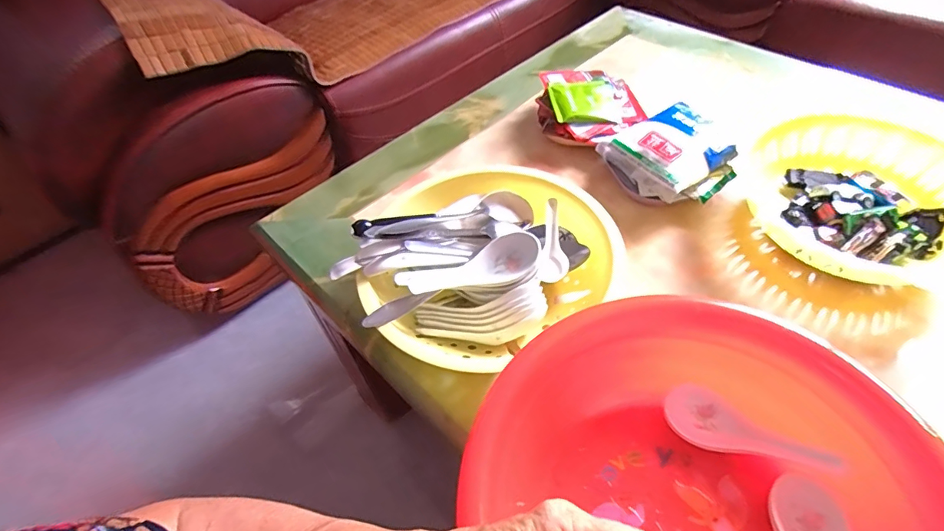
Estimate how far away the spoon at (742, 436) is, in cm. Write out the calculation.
Opposite edges: (673, 388), (836, 471)
True size across the line of sight ≈ 14.3 cm
Size in pixels = √((836 − 673)² + (471 − 388)²) = 183 px
Focal length ≈ 480 px
Distance from the camera = focal length × true size / size in pixels = 480 × 14.3 / 183 = 37.5 cm
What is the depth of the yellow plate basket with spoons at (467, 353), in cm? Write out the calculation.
Opposite edges: (354, 276), (623, 276)
True size across the line of sight ≈ 28.1 cm
Size in pixels = 623 − 354 = 269 px
Distance from the camera = focal length × true size / size in pixels = 480 × 28.1 / 269 = 50.1 cm
